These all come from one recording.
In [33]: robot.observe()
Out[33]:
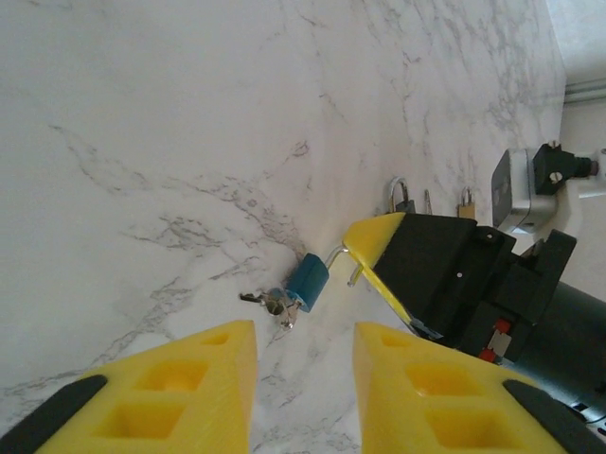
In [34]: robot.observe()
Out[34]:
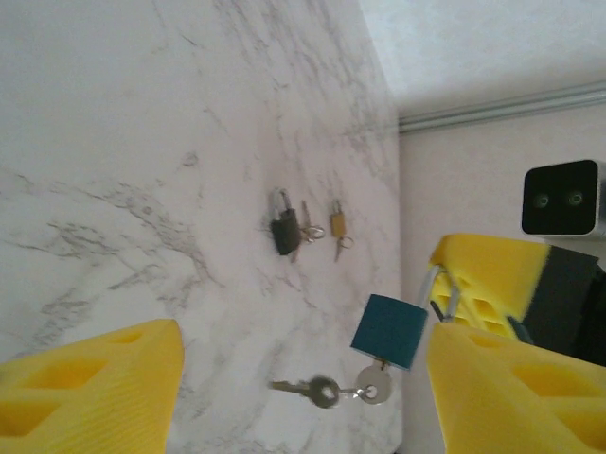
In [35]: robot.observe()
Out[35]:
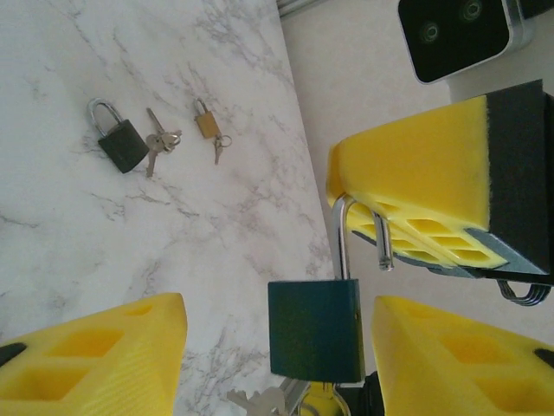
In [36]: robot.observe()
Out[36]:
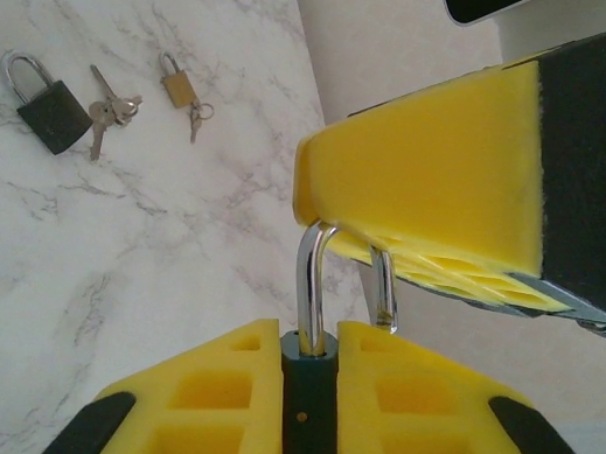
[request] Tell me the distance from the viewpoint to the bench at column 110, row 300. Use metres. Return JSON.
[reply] {"estimate_m": 0.256}
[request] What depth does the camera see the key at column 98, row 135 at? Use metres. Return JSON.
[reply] {"estimate_m": 0.271}
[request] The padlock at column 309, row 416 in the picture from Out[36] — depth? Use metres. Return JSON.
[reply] {"estimate_m": 0.073}
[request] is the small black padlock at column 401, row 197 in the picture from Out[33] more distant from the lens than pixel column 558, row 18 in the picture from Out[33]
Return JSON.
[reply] {"estimate": false}
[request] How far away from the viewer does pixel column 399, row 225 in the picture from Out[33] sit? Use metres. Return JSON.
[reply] {"estimate_m": 0.197}
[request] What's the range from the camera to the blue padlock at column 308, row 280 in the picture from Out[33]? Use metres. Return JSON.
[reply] {"estimate_m": 0.198}
